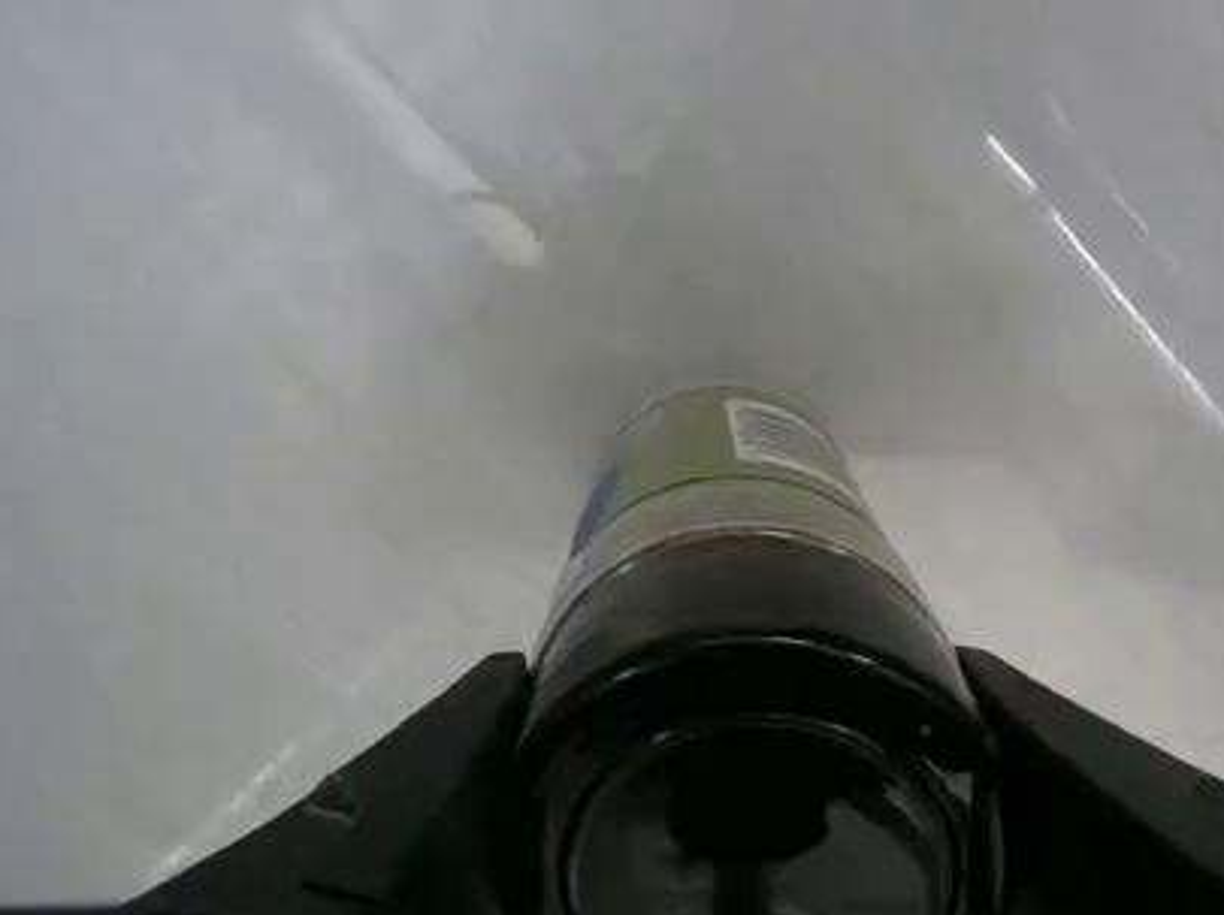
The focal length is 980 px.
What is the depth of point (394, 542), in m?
0.202
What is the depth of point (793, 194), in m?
0.174
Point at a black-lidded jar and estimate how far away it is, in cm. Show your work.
Position in the image: (748, 862)
Edge pixels: (535, 691), (989, 779)
Size in pixels = sqrt((989 - 535)^2 + (779 - 691)^2) = 462 px
True size: about 4.0 cm
Depth = focal length * true size / size in pixels = 980 * 4.0 / 462 = 8.5 cm
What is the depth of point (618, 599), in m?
0.094
